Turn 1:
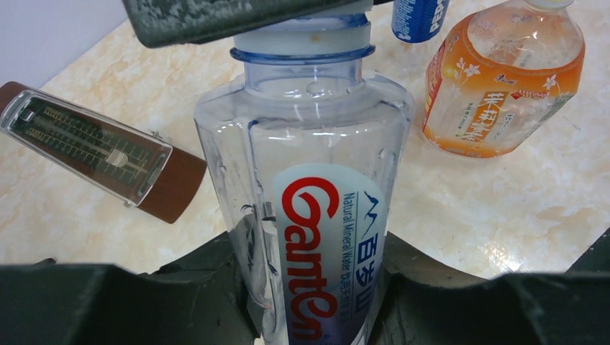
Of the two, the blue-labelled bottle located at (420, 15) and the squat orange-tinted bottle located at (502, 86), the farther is the blue-labelled bottle.
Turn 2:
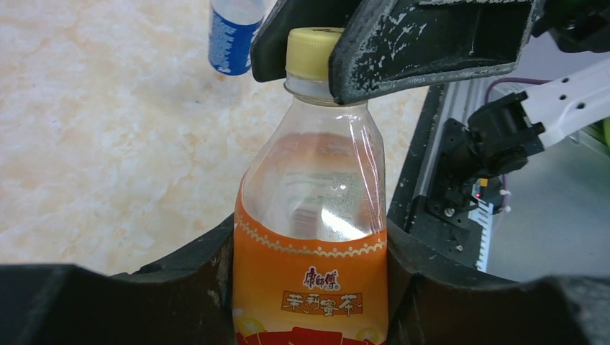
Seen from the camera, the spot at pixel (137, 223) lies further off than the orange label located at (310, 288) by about 0.246 meters.
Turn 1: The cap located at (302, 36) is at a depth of 0.063 meters.
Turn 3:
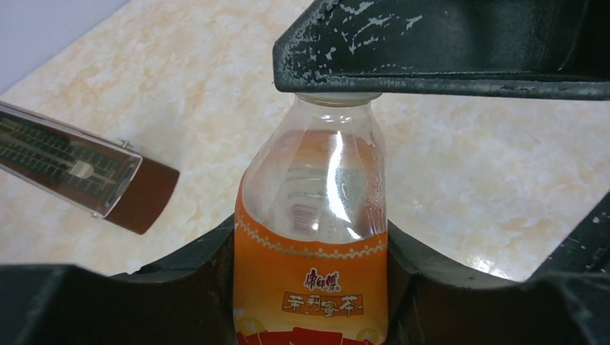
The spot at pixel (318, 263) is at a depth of 0.087 meters.
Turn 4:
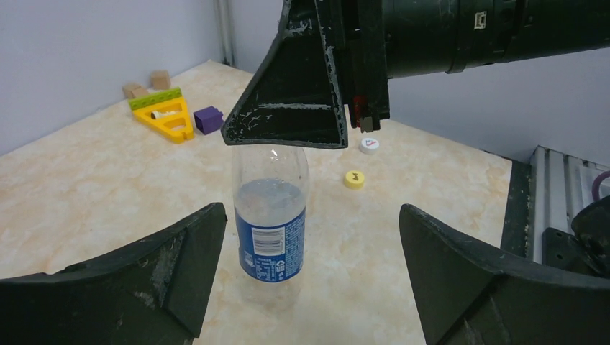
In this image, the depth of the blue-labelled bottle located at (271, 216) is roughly 0.220 meters.
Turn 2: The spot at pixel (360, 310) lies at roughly 0.089 meters from the camera.
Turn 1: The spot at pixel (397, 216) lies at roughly 0.349 meters from the camera.
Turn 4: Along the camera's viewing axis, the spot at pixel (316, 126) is 0.172 meters out.
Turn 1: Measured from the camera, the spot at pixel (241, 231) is 0.078 meters away.
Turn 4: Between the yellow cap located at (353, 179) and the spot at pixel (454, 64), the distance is 0.326 meters.
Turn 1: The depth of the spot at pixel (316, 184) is 0.064 meters.
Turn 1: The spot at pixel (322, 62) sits 0.065 meters from the camera.
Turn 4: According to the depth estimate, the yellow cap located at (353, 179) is 0.469 meters from the camera.
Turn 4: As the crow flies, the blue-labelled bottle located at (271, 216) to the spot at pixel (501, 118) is 0.536 meters.
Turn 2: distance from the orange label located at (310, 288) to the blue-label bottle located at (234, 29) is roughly 0.299 meters
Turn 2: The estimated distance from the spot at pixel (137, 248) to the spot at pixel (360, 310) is 0.309 meters.
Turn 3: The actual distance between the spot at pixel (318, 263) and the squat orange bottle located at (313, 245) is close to 0.005 meters.
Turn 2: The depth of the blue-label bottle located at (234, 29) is 0.314 meters.
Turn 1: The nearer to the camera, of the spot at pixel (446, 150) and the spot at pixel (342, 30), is the spot at pixel (342, 30).
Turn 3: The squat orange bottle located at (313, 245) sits 0.087 meters from the camera.
